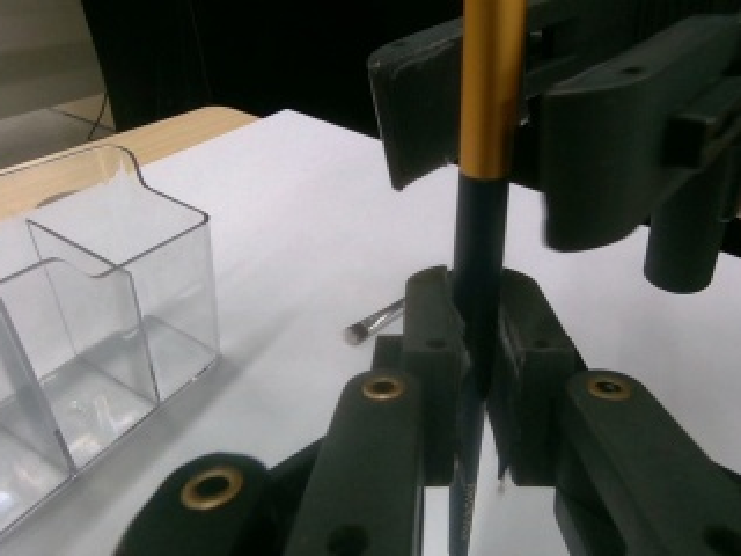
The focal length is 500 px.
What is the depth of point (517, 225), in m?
0.429
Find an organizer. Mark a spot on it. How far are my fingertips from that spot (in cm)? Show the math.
Where the fingertips would meet: at (465, 307), depth ≈ 11.2 cm
Organizer: at (72, 316), depth ≈ 17.0 cm
Forward = object depth − fingertip depth = 17.0 − 11.2 = 5.8 cm
Right of the fingertips ≈ -12.8 cm
Down from the fingertips ≈ 0.7 cm
Distance = √(forward² + right² + down²) = √(5.8² + (-12.8)² + 0.7²) = 14.1 cm
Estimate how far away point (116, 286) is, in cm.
18.2
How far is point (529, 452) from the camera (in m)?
0.074
